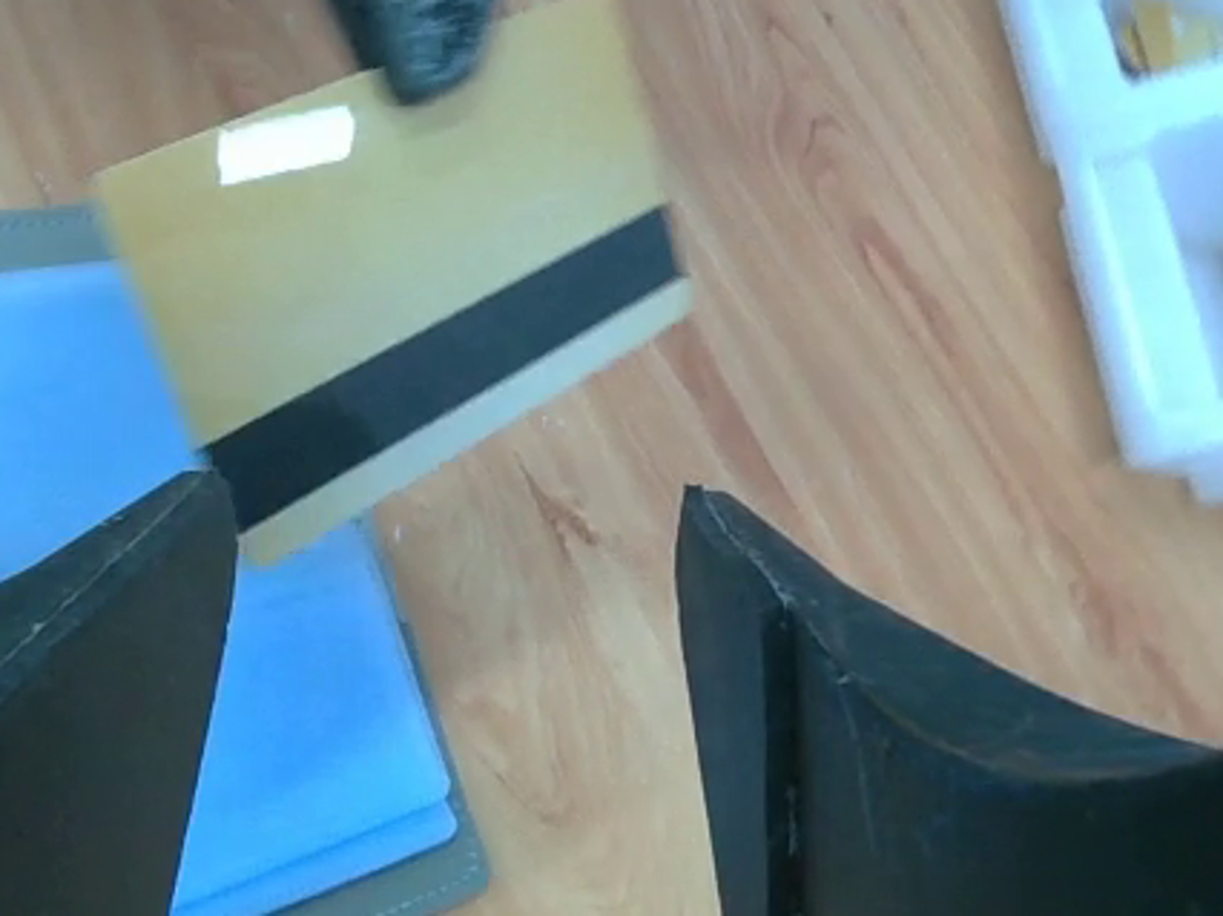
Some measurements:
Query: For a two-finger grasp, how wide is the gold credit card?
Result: 5.2 cm
